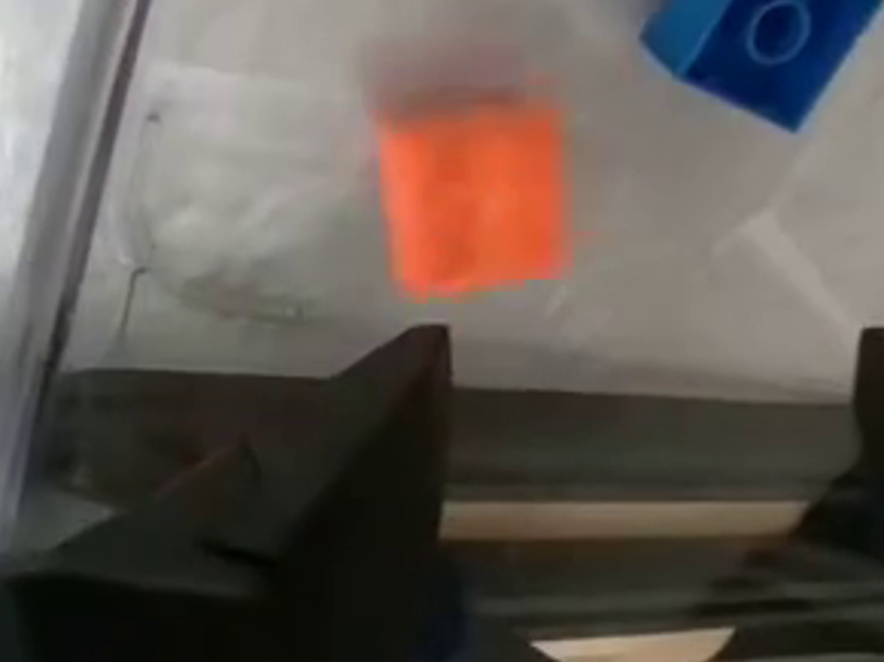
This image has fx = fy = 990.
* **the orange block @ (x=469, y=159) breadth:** 4 centimeters
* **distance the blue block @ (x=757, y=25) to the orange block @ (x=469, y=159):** 6 centimeters
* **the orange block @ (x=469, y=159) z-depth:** 20 centimeters
